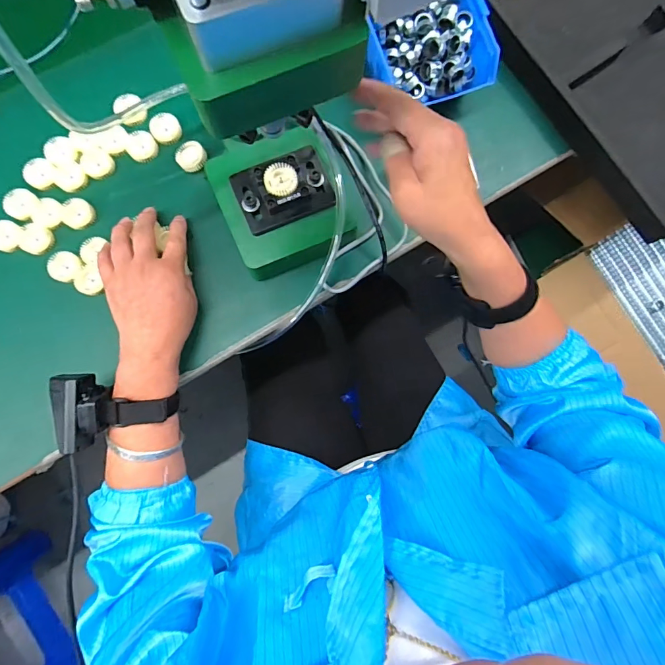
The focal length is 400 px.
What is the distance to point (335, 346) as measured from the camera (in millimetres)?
743

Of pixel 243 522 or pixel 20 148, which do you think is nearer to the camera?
pixel 20 148

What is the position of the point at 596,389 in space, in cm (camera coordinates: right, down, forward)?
(23.6, 5.1, 35.3)

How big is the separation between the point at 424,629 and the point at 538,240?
0.660 meters

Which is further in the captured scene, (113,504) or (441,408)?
(441,408)

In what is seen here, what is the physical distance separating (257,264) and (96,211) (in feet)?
0.678

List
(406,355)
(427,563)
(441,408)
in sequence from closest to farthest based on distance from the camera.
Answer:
(427,563) < (441,408) < (406,355)

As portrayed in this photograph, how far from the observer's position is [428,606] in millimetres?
219

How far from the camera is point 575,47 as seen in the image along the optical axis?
0.481 metres

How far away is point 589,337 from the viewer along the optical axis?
0.648 meters

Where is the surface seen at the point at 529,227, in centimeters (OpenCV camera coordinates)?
(34.9, -18.7, 70.6)

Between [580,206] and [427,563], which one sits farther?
[580,206]

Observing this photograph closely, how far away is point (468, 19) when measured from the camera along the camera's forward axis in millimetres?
433

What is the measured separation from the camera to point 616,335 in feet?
1.994

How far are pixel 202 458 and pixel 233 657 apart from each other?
1.120 m

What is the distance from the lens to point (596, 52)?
476mm

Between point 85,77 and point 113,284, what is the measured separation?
12.53 inches

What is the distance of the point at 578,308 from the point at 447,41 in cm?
43.7

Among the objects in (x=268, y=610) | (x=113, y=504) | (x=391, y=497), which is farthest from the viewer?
(x=113, y=504)

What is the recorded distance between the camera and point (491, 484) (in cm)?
29.8

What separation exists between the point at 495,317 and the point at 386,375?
0.344 m

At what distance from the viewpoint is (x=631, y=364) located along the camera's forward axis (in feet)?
2.026

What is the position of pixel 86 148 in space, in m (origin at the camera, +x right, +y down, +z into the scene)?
(-0.276, -0.206, 0.459)
